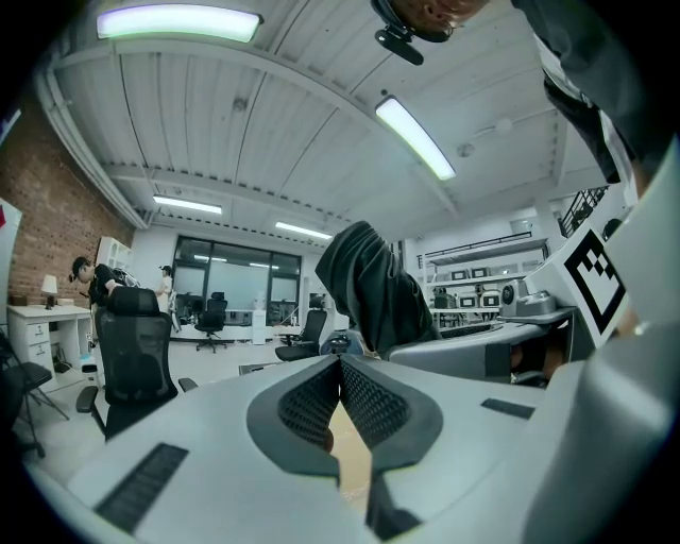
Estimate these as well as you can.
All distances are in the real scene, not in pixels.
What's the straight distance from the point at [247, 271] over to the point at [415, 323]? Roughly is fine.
Approximately 474cm
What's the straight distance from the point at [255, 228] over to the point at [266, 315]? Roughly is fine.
Approximately 237cm
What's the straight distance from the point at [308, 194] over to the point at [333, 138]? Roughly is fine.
Approximately 118cm
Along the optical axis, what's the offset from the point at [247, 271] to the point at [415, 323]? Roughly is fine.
Approximately -397cm
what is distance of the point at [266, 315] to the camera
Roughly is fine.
Approximately 421cm
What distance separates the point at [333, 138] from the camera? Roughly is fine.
Approximately 155cm
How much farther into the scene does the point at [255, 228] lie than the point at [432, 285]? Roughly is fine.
Approximately 126cm
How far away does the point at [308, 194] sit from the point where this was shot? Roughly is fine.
Approximately 261cm
